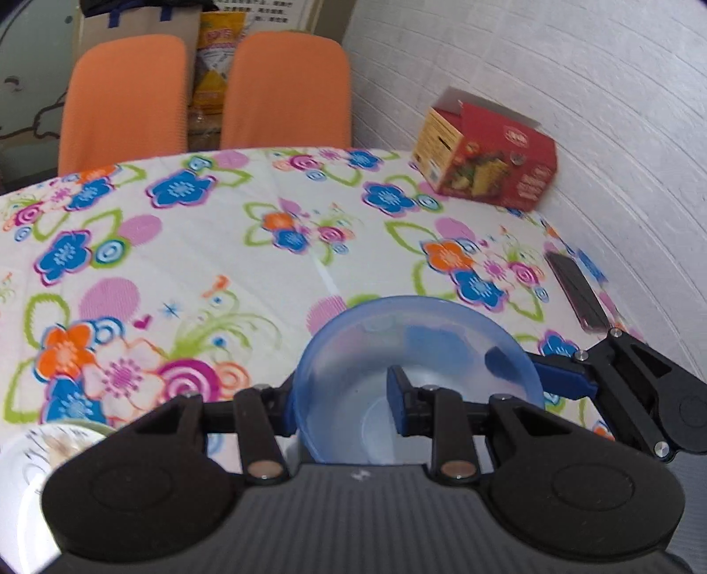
the red carton at (486, 161) observed depth	45.4 cm
measured depth of the floral tablecloth at (199, 265)	27.6 cm
estimated depth of the surface at (131, 405)	17.7 cm
direct distance the red carton at (486, 161)–the floral tablecloth at (199, 265)	42.3 cm
farther target (the surface at (536, 101), the surface at (175, 513))	the surface at (536, 101)
the surface at (443, 295) compared to the surface at (353, 70), nearer	the surface at (443, 295)
spatial distance the surface at (536, 101) to the surface at (175, 513)	72.6 cm
farther item, the surface at (135, 201) vs the surface at (354, 39)	the surface at (354, 39)
